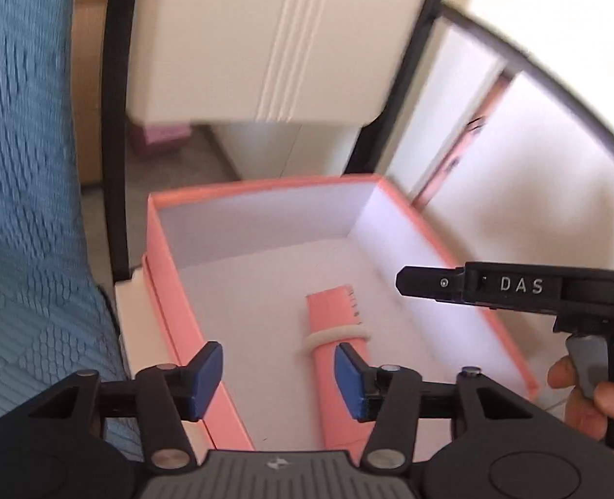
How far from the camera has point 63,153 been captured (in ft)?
0.941

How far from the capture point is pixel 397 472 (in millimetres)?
58

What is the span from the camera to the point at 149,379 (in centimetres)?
9.1

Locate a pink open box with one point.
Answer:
(202, 340)

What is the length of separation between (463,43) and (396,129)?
0.571 feet

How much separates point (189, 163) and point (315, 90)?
0.708 meters

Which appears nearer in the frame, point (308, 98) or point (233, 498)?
point (233, 498)

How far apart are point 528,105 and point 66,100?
524mm

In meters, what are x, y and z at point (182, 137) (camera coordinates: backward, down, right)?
(-1.004, -0.326, -0.350)

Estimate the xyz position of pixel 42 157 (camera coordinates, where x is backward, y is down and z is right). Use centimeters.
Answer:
(-27.5, -9.1, -23.8)

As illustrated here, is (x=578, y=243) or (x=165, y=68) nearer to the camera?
(x=165, y=68)

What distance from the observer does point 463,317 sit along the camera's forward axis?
1.425ft

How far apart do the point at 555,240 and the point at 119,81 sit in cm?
53.0

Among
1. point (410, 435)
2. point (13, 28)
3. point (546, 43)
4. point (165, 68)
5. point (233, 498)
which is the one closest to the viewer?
point (233, 498)

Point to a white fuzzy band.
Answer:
[336,337]

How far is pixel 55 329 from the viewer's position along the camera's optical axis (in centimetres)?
33.3

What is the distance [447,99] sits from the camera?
47.8cm

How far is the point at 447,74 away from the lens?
0.466 metres

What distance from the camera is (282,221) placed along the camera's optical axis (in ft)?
1.564
